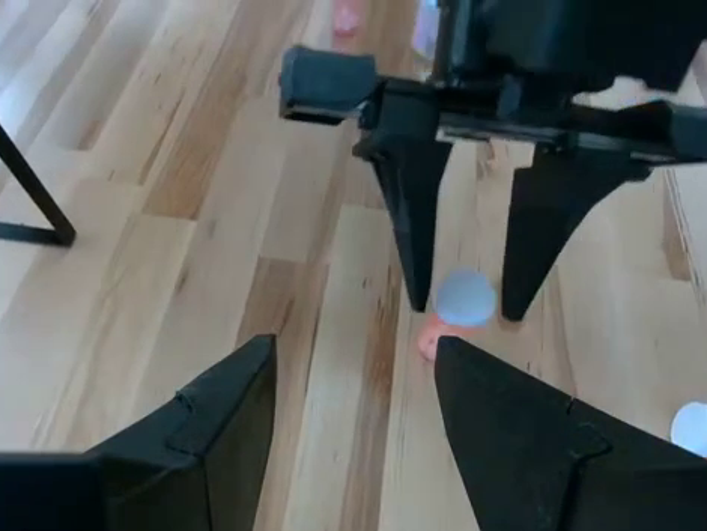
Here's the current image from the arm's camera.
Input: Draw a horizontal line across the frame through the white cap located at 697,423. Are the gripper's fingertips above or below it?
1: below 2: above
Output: 2
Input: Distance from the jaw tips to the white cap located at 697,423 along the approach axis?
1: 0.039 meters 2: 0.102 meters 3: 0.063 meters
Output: 2
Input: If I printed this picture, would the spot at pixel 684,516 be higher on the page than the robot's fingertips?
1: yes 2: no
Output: 2
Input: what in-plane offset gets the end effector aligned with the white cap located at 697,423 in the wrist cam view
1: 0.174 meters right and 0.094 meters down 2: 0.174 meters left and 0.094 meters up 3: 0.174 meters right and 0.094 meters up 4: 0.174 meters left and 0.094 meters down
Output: 1
